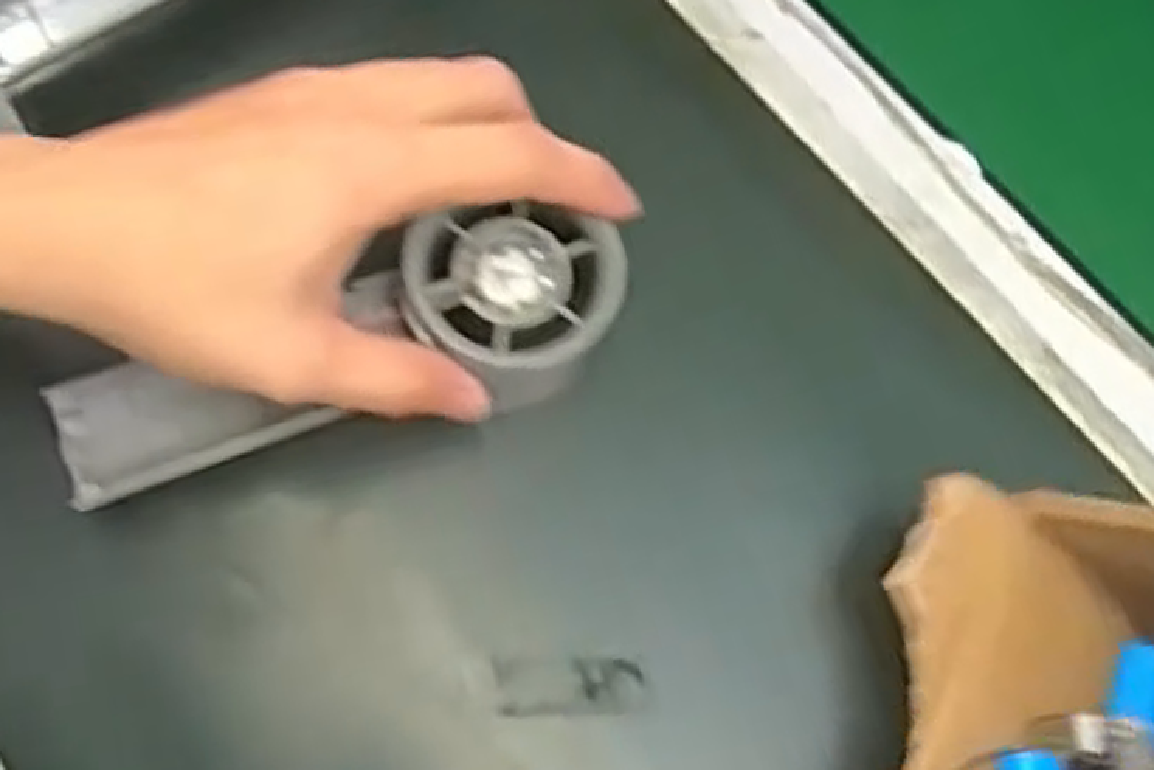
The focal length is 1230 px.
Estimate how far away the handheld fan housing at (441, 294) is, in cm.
34.6
